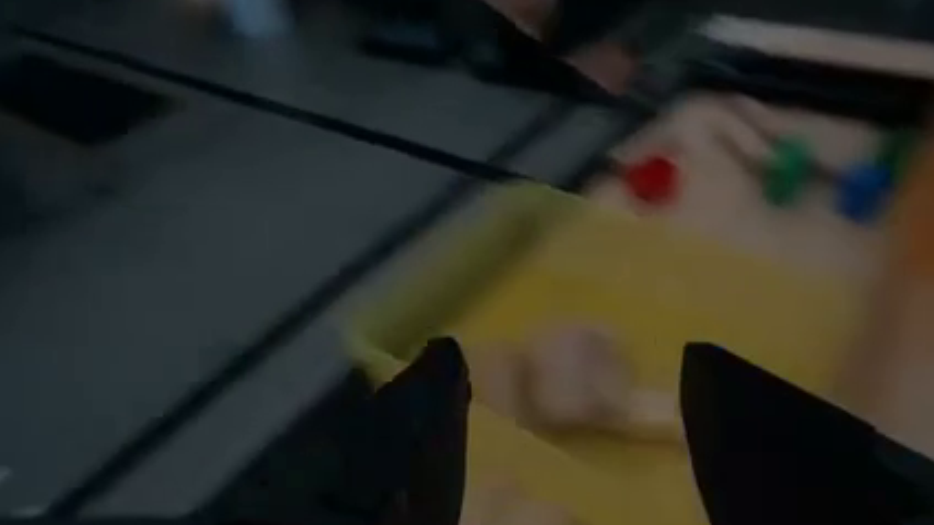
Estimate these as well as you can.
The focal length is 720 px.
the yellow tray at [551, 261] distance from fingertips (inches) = 17.6
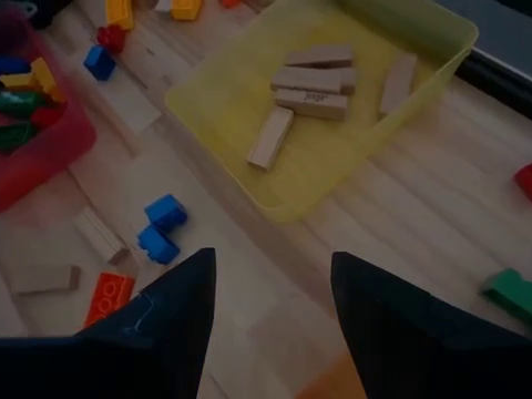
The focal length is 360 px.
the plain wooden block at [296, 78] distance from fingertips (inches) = 12.6
